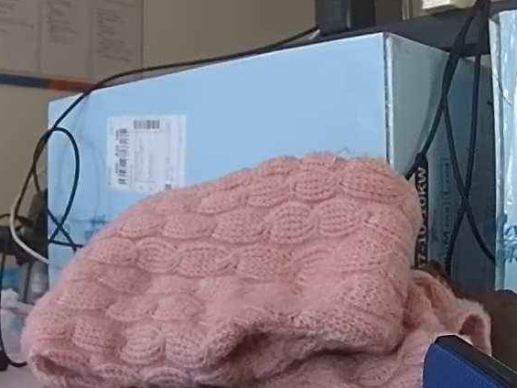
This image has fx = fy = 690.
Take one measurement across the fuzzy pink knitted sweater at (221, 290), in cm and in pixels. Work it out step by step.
Physical size: about 20.1 cm
Edge pixels: (48, 293), (445, 287)
Size in pixels = sqrt((445 - 48)^2 + (293 - 287)^2) = 397 px
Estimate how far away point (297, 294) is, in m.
0.301
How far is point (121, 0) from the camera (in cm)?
260.9
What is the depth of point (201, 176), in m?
0.596
